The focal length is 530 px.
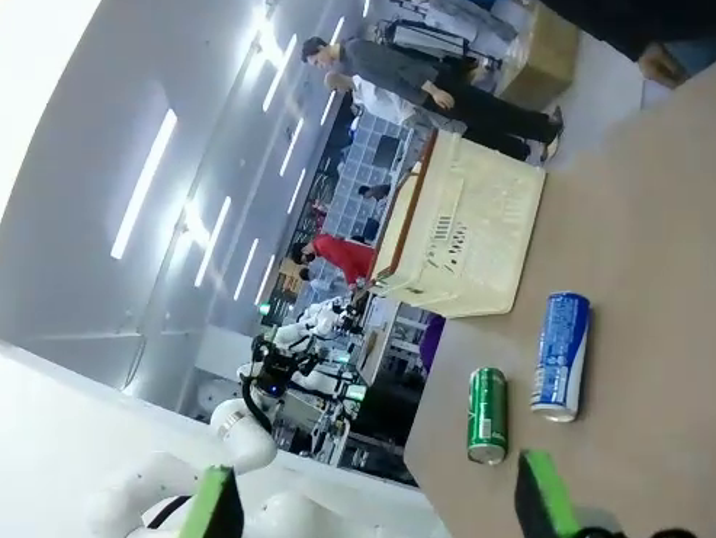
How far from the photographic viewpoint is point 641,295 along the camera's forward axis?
0.498 m

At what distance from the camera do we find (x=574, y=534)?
0.324ft

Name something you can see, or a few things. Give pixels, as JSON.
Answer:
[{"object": "green can", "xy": [488, 415]}]

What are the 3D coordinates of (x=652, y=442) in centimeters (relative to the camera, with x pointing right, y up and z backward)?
(25.2, -14.1, -38.3)

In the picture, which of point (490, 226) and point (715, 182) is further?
point (490, 226)

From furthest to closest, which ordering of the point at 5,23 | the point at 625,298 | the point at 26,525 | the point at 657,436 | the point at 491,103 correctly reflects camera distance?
the point at 491,103 → the point at 5,23 → the point at 26,525 → the point at 625,298 → the point at 657,436

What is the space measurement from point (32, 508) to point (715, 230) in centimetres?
167.6

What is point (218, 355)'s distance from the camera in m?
4.488

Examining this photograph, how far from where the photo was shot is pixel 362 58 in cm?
279.6

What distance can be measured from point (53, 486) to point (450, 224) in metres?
1.303

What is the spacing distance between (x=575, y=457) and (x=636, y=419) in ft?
0.349

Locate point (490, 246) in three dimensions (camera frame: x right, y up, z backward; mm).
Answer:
(197, 35, -773)

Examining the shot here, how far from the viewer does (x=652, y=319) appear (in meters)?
0.458

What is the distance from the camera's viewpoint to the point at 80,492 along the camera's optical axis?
1.252m

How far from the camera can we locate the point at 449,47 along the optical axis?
3.500 m

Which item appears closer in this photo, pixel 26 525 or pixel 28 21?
pixel 26 525

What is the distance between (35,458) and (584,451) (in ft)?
4.711

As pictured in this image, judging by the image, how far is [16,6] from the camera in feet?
5.751
